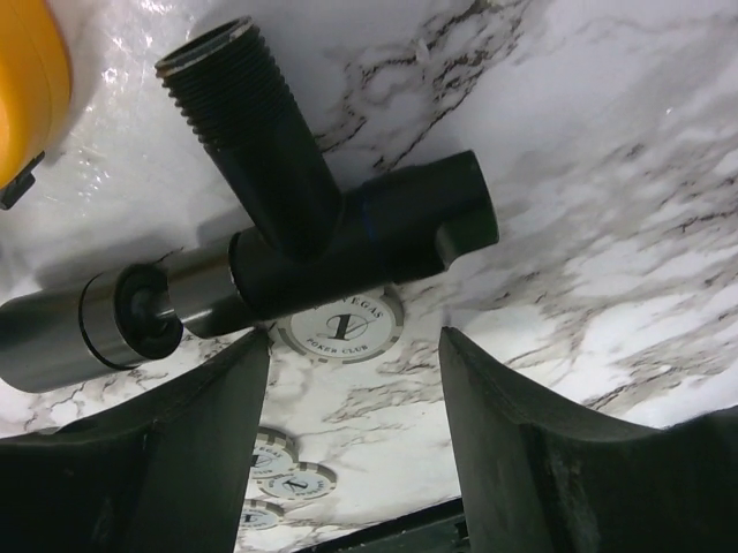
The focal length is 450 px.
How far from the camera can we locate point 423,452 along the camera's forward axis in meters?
0.215

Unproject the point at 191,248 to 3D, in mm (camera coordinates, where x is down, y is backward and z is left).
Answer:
(-8, -123, 49)

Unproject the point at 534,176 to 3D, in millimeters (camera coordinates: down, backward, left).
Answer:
(-25, -111, -40)

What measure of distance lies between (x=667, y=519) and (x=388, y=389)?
0.457 feet

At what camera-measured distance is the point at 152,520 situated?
0.230 ft

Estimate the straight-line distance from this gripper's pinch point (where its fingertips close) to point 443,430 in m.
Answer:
0.079

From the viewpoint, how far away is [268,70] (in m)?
0.079

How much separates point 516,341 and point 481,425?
2.86 inches

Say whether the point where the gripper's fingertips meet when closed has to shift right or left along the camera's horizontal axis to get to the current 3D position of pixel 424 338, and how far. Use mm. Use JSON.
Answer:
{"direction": "right", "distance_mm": 24}

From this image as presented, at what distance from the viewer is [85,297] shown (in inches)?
4.32

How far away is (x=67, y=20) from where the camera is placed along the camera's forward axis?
0.275 ft

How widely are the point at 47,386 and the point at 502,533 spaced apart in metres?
0.118

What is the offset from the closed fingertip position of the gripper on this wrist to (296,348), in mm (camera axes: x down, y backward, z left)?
(4, -4, 19)

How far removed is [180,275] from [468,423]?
0.075 m

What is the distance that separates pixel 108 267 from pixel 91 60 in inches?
2.29

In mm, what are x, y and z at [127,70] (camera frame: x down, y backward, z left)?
(-42, -91, 50)

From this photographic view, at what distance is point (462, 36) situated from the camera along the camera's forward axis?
0.089 m

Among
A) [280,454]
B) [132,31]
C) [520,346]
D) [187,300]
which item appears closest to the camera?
[132,31]

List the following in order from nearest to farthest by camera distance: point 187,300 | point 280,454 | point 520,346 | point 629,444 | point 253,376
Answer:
point 629,444, point 187,300, point 253,376, point 520,346, point 280,454

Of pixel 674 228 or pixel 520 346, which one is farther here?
pixel 520 346

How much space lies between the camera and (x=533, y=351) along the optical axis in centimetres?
16.2

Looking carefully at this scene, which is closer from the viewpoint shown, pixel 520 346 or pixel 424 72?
pixel 424 72

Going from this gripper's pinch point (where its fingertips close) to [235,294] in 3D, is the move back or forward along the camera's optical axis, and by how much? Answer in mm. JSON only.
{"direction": "back", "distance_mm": 46}

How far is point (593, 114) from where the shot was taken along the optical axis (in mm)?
101

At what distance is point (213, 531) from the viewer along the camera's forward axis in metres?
0.096

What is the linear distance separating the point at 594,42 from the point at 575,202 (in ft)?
0.130

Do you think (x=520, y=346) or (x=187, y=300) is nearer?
(x=187, y=300)
